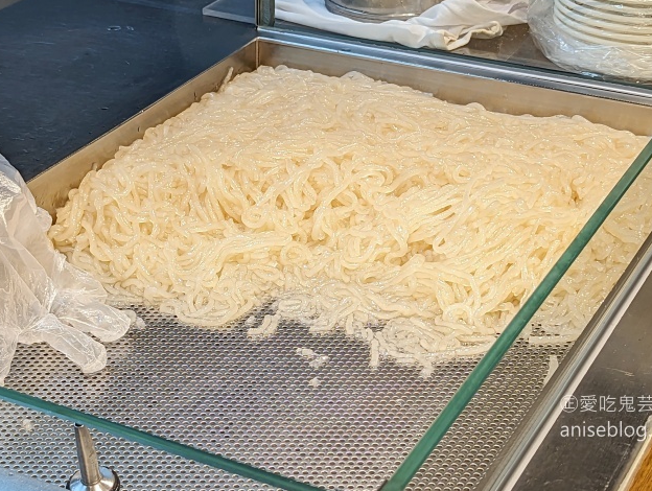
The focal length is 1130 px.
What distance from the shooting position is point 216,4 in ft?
5.76

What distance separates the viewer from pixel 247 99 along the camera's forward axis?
1.47 metres

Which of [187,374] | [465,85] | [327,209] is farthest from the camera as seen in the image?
[465,85]

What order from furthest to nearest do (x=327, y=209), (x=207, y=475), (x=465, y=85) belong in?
1. (x=465, y=85)
2. (x=327, y=209)
3. (x=207, y=475)

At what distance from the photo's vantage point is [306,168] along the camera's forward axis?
1.27 metres

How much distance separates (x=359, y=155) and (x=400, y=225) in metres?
0.15

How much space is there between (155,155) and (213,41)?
36 centimetres

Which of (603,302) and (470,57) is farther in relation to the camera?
(470,57)

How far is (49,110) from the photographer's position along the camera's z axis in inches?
56.4

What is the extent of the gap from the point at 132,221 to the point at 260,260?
15 cm

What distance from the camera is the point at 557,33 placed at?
1.47m

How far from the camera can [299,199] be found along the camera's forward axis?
1.24 meters

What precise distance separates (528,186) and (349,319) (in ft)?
0.91

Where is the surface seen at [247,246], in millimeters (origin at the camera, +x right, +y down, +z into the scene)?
(-83, 1, 1182)

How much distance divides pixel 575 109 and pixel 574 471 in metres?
0.69

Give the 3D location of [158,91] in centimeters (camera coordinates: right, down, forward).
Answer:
(-22, -20, 148)

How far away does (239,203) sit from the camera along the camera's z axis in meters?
1.25

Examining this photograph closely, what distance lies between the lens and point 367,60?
5.08ft

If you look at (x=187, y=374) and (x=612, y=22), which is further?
(x=612, y=22)

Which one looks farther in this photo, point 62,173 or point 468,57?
point 468,57

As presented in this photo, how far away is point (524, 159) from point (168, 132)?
433 mm

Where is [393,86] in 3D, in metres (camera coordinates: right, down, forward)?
(0.09, -0.21, 1.50)

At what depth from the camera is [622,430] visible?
36.3 inches
